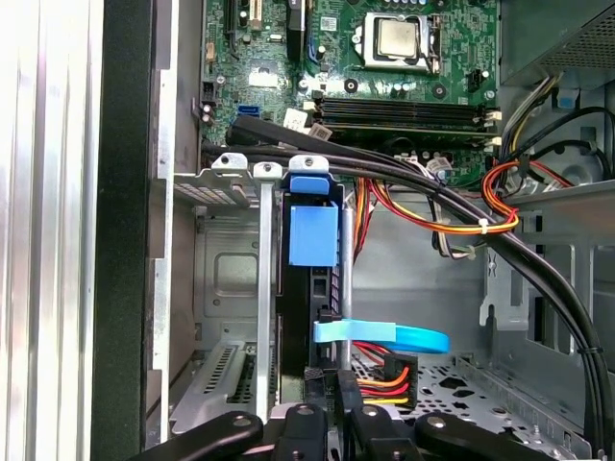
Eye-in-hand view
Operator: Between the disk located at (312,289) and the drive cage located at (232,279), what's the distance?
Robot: roughly 15.9 cm
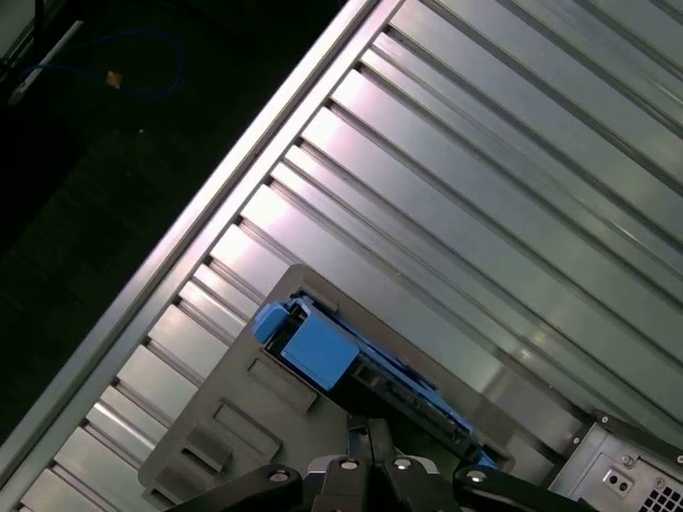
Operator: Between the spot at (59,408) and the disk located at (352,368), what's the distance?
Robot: roughly 28.0 cm
